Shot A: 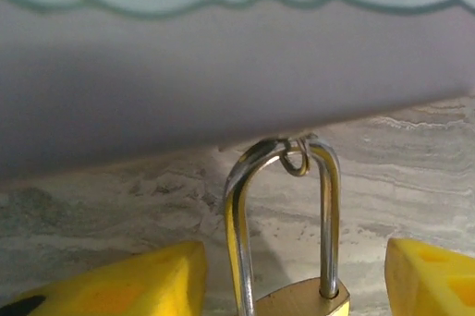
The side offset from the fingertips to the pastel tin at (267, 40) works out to 0.3 cm to the left.
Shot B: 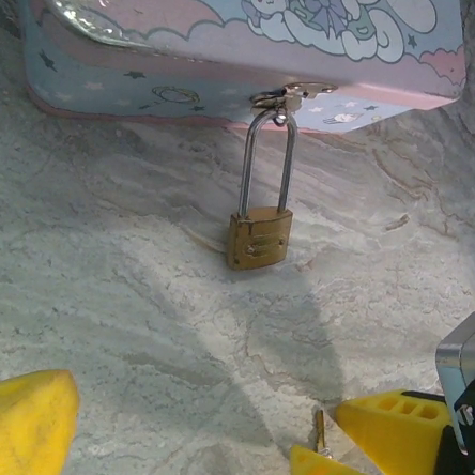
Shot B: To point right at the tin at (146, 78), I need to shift 4.4 cm to the left and 5.9 cm up.
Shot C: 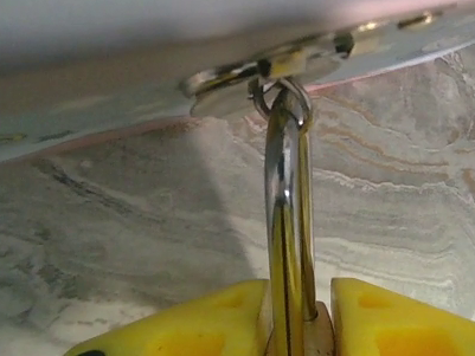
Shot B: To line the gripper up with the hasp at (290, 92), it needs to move 0.2 cm to the right.
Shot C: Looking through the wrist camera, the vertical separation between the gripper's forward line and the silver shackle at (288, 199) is 3.8 cm up.
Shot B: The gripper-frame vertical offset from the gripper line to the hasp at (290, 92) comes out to 5.2 cm up.
